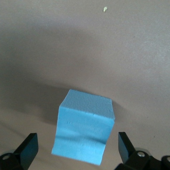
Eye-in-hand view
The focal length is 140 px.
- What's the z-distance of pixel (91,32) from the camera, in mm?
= 167
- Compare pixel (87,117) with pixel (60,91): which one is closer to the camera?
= pixel (87,117)
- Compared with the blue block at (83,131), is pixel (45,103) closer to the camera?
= no
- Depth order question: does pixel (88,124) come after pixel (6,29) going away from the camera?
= no
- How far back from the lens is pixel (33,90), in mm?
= 196
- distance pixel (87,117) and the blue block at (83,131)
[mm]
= 16
